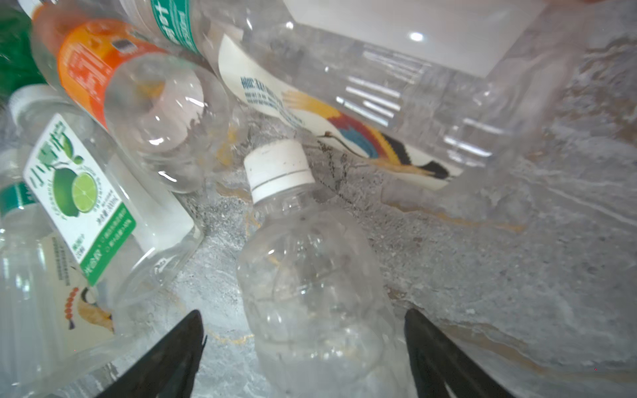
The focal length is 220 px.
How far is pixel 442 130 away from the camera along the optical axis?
0.229 ft

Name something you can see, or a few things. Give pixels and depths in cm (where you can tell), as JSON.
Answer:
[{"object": "lime bottle", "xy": [86, 199], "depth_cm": 13.5}, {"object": "clear bottle", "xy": [310, 276]}]

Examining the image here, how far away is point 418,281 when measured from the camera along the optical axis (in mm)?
121

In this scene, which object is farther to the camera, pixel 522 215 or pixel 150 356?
pixel 522 215

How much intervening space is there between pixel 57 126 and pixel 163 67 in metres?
0.091

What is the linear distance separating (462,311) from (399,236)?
46 mm

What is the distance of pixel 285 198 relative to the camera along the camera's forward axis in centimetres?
10.4

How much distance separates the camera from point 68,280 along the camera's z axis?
143 mm

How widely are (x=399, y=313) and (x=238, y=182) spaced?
12.4 cm

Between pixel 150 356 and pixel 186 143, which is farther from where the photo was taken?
pixel 186 143

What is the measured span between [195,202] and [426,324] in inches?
6.00

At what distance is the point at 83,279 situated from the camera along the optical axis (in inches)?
5.88

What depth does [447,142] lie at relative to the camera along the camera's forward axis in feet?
0.228

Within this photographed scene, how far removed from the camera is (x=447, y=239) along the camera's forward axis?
117 mm

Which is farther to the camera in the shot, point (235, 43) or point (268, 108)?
point (268, 108)

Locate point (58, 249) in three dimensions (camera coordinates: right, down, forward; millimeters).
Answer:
(-159, 33, 145)

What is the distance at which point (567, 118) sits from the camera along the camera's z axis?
0.104 metres

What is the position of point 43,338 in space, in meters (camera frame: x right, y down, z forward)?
(-0.147, 0.077, 0.126)
